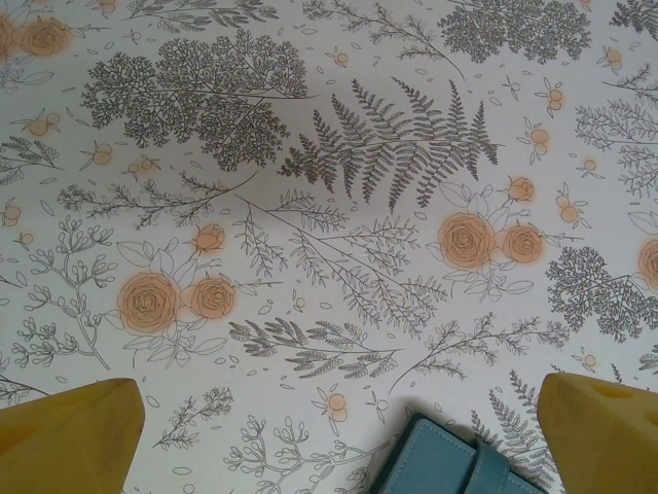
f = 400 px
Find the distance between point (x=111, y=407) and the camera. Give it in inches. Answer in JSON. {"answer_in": 3.2}
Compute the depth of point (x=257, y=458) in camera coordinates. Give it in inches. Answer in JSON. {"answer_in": 9.8}
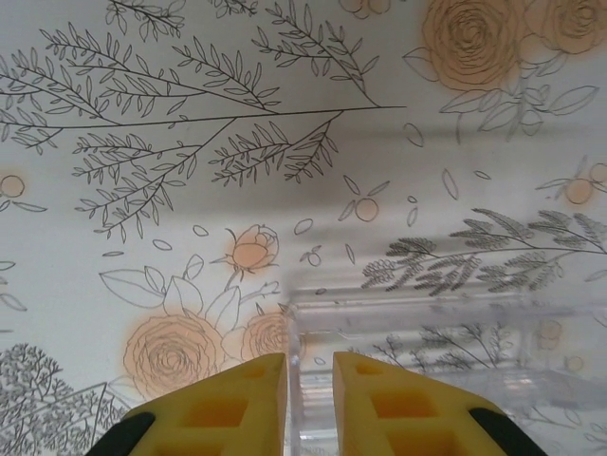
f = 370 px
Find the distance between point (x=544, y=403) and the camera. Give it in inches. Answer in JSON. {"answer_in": 6.6}
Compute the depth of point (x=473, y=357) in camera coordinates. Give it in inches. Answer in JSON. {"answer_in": 6.3}
